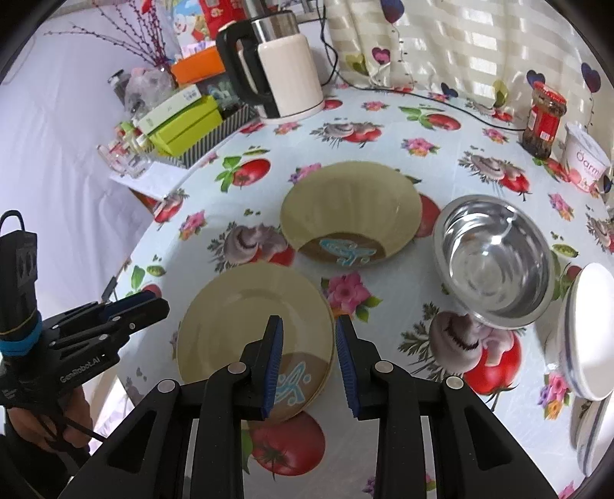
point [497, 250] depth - 17.4 centimeters
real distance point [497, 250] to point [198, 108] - 56.9 centimeters
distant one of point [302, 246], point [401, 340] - point [302, 246]
